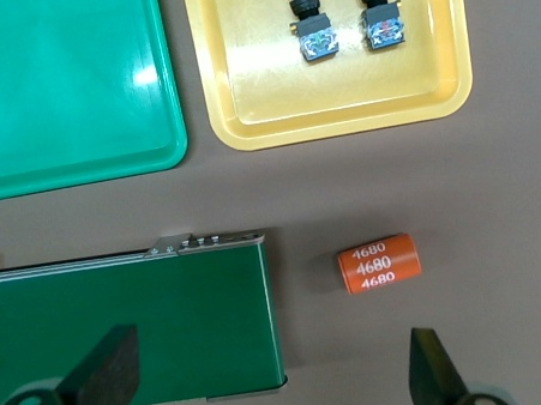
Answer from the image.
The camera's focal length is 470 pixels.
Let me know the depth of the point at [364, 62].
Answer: roughly 0.467 meters
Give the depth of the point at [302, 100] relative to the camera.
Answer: roughly 0.479 meters
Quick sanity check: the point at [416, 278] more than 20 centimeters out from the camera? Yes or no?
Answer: yes
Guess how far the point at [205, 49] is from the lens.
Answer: roughly 0.452 meters
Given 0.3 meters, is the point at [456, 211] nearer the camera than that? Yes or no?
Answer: no
